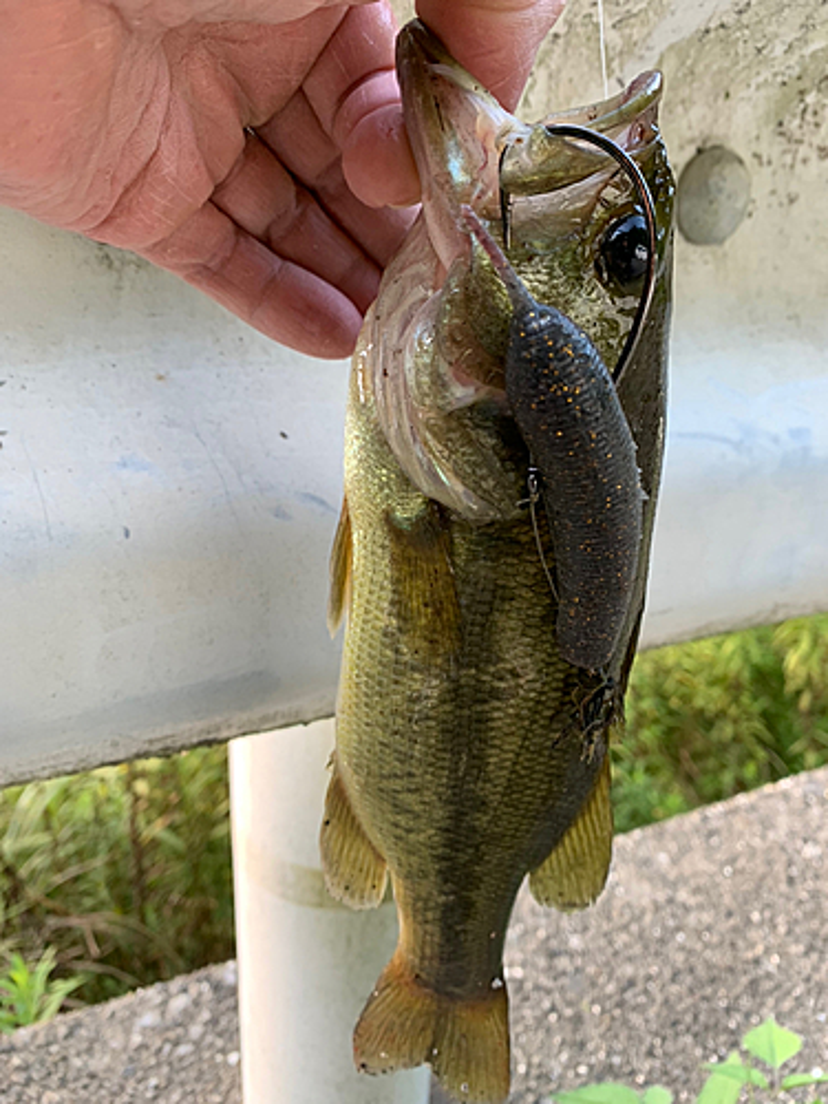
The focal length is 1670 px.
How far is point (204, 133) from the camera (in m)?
0.407
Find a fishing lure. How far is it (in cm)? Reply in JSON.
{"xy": [579, 444], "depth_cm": 31.8}
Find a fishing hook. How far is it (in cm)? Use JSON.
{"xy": [648, 219], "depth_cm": 32.8}
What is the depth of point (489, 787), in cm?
40.7
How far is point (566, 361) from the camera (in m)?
0.314
